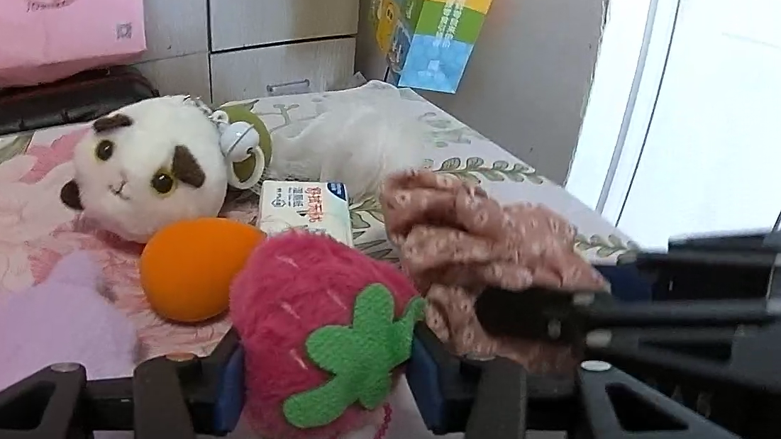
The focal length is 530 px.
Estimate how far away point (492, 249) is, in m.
0.181
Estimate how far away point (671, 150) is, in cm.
72.5
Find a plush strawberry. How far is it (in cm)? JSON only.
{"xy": [325, 317], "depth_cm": 13.0}
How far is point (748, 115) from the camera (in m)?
0.758
